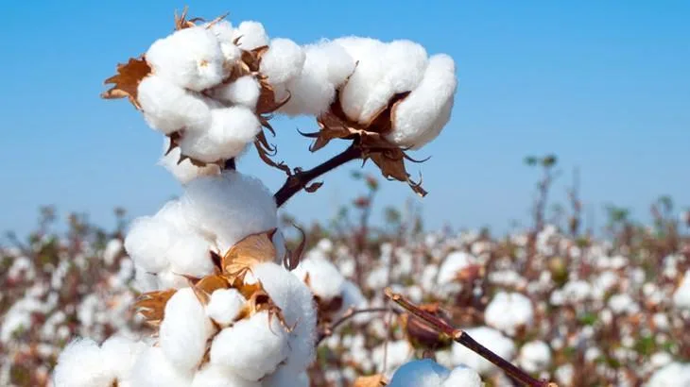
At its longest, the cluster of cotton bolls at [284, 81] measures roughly 16 cm.
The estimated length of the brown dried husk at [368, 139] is 7 cm.
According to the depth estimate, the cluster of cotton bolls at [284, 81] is 69 cm from the camera.
